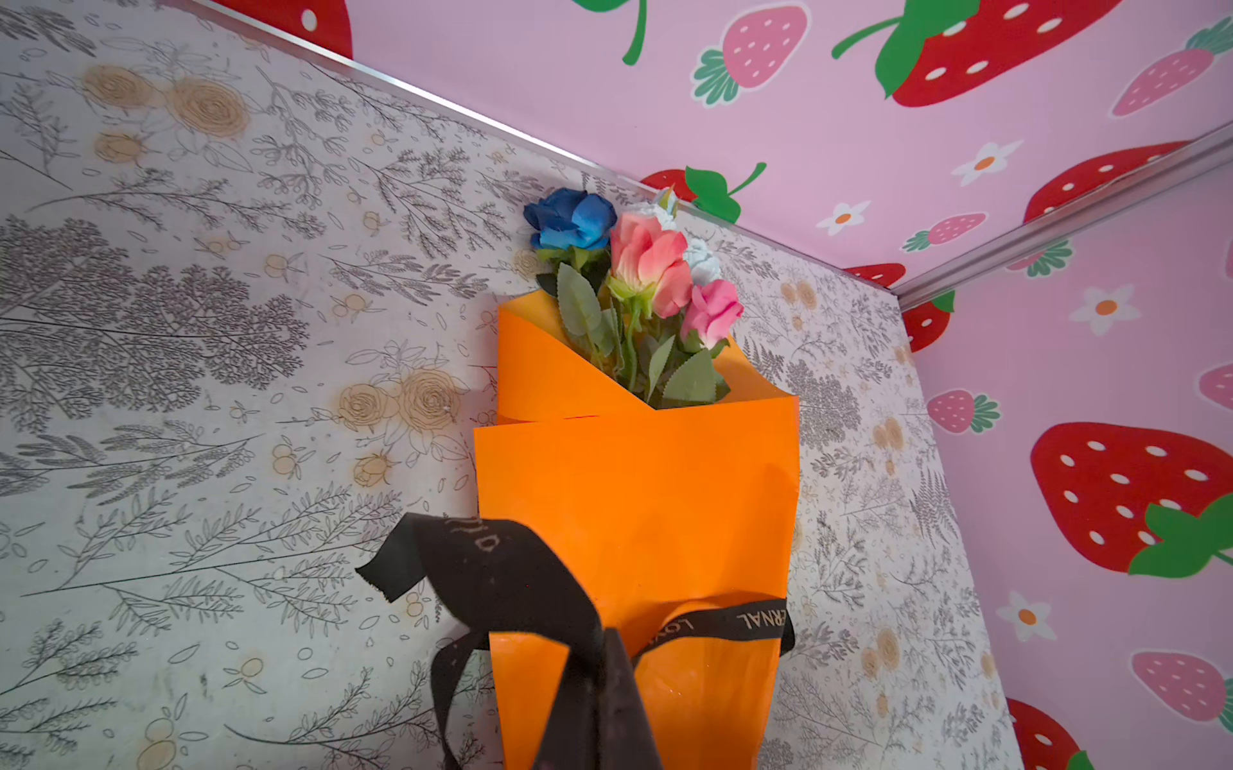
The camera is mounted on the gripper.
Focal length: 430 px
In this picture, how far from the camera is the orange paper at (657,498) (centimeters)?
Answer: 32 centimeters.
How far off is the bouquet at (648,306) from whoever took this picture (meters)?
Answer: 0.36 meters.
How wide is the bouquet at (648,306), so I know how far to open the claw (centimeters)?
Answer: 14 centimeters.
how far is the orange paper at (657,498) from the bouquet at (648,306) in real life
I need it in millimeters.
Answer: 148 millimeters.
